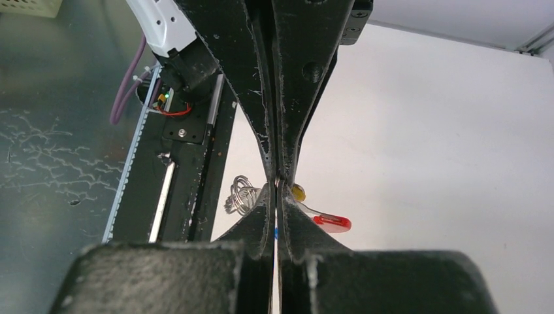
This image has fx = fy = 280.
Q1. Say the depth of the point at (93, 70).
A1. roughly 51.8 cm

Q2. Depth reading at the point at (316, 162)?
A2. roughly 51.9 cm

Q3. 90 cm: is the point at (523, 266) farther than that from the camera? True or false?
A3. false

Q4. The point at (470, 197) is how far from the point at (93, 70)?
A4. roughly 75.1 cm

